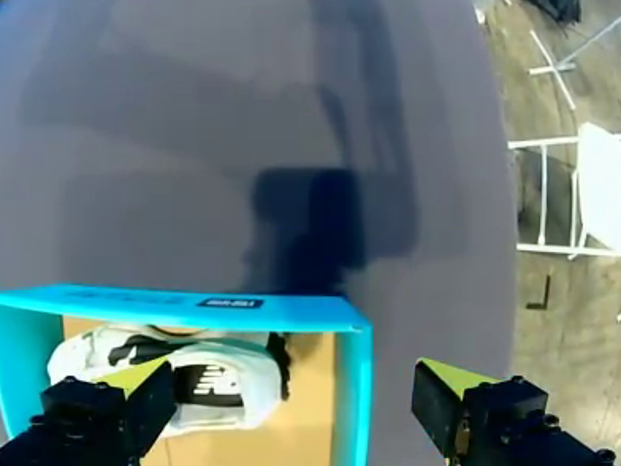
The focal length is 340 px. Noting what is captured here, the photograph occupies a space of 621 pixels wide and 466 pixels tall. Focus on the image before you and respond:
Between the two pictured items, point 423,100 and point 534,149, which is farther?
point 534,149

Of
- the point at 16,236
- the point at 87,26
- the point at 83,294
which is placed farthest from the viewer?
the point at 87,26

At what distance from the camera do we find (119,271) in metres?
0.36

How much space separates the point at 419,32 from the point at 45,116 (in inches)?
22.29

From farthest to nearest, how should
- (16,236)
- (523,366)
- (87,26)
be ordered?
(523,366) > (87,26) > (16,236)

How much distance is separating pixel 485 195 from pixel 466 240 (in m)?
0.06

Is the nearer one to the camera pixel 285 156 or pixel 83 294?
pixel 83 294

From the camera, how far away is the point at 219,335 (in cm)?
32.5

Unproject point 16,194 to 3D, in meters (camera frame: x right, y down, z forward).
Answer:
(-0.439, -0.061, 0.357)

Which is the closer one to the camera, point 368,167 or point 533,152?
point 368,167

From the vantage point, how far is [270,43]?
0.39 metres

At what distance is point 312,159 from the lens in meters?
0.38

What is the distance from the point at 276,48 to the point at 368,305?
1.105ft

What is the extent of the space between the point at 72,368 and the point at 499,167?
0.56 m

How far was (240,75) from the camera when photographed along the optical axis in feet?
1.25

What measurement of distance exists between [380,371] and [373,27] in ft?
1.45

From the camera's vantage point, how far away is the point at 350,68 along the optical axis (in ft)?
1.27

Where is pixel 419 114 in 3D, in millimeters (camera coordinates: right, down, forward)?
(136, -147, 385)

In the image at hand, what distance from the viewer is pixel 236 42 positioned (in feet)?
1.26

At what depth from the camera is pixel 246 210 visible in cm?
36.8

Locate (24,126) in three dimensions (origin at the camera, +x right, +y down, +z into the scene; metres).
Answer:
(-0.449, -0.173, 0.365)

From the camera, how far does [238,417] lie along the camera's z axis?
10.58 inches

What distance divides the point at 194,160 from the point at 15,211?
0.31 meters
